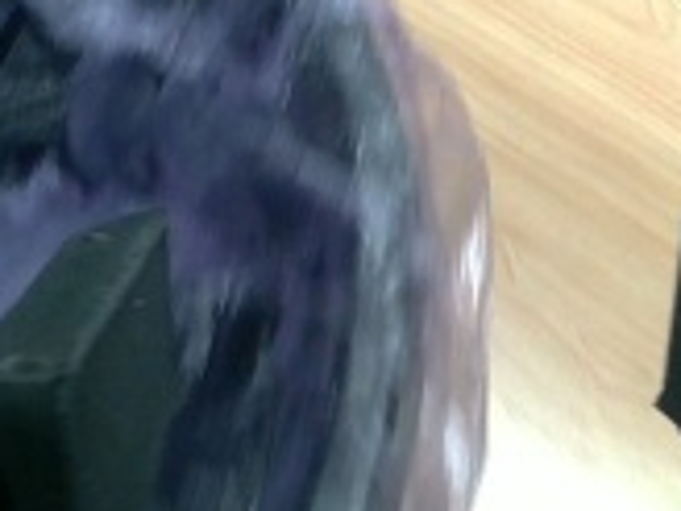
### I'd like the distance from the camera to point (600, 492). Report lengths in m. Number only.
0.371

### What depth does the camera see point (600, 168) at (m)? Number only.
0.435

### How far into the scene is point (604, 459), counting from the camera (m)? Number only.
0.377

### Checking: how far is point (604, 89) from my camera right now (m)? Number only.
0.455

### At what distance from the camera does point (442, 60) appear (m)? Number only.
0.463

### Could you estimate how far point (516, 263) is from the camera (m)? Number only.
0.415

